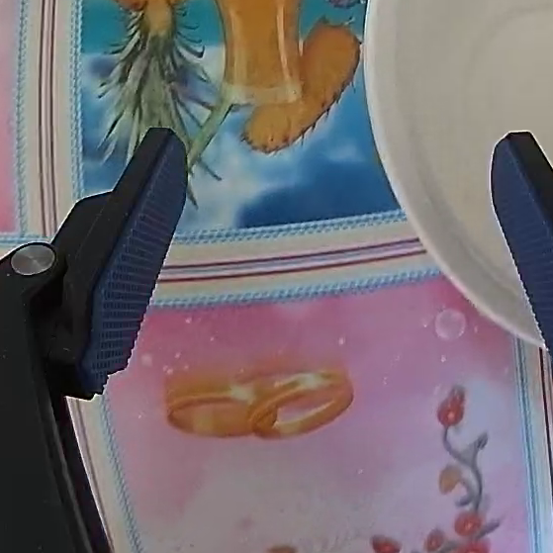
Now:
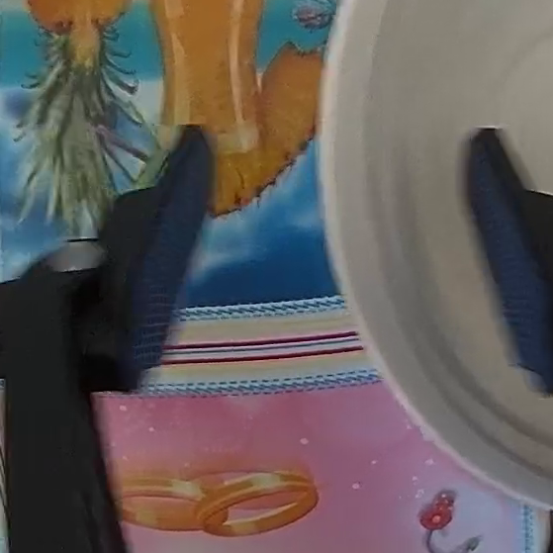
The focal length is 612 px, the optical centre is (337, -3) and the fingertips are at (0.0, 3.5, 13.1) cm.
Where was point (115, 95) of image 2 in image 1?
[185, 58]
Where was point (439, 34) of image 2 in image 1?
[441, 4]
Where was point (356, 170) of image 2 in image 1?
[386, 118]
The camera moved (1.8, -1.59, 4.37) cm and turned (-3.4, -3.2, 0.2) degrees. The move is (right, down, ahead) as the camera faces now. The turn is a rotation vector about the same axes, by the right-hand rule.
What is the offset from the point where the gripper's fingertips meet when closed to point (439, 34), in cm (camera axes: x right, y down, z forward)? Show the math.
In image 1: (441, 4)
Lens distortion: small
With the camera's turn undone = (441, 4) rotated by (3.4, 3.2, -0.2) degrees = (477, -33)
Shift in y = -33 - 34 = -67 px
Pixels from centre = -33 - (-3) = -30 px
Depth = (focal length * move down - pixels from centre * move ahead) / shift = (612 * (-1.59) - (-30) * 4.37) / (-67) = (-973.08 - (-131.1)) / (-67) = -841.98 / (-67) = 12.6 cm
Right of the camera = (x - centre x) * depth / focal length = (439 - 337) * 12.6 / 612 = 2.1 cm
Down from the camera = (y - centre y) * depth / focal length = (34 - (-3)) * 12.6 / 612 = 0.8 cm
From the fingertips = (right, down, depth) - fingertips = (2.1, 0.8, 12.6) - (0.0, 3.5, 13.1) = (2.1, -2.7, -0.5) cm
Between the fingers? no
